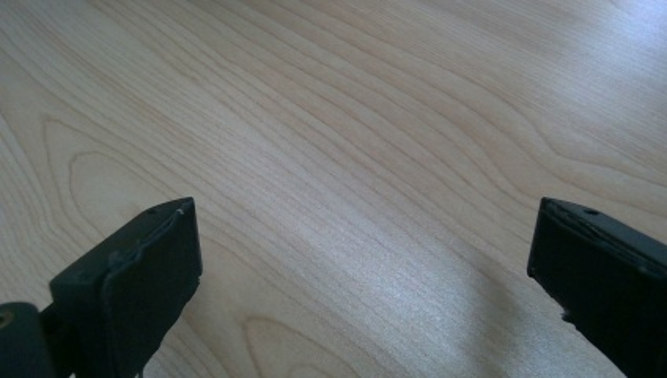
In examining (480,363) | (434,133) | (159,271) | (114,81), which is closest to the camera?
(159,271)

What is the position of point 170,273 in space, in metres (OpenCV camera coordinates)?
(-0.035, 0.019, 0.074)

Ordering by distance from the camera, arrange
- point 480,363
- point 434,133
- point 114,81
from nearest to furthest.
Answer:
point 480,363, point 434,133, point 114,81

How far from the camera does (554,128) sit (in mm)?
138

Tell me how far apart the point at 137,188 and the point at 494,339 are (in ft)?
0.44

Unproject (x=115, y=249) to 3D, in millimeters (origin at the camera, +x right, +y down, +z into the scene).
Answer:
(-41, 11, 63)

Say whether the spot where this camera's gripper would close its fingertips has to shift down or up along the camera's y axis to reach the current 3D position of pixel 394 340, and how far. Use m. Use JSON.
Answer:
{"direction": "down", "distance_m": 0.039}

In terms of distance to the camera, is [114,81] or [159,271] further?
[114,81]

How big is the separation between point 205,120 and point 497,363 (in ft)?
0.45

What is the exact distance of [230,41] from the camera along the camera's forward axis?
6.70 inches

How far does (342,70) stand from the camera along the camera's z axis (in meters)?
0.16

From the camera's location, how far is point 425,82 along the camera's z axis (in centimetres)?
15.2

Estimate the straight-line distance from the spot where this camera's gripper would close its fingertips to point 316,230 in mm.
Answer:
18

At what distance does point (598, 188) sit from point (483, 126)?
4.6 cm

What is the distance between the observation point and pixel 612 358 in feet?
0.21

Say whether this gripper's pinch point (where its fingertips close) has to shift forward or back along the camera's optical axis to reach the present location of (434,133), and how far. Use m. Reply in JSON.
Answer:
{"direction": "forward", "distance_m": 0.026}

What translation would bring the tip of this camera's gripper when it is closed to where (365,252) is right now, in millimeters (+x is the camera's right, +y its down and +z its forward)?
(2, 15, 2)

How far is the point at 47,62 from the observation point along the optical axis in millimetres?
167

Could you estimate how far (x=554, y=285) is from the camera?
7.9 centimetres

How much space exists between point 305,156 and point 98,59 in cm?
12.1

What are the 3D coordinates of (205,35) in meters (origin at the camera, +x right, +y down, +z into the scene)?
(-0.065, -0.078, 0.173)

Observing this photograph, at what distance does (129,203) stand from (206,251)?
0.123 feet

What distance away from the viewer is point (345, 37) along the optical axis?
169 millimetres

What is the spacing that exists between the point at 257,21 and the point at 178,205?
13.2 centimetres

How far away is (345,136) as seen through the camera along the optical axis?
0.455 feet

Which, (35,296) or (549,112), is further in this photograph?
(549,112)

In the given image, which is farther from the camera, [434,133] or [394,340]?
[434,133]
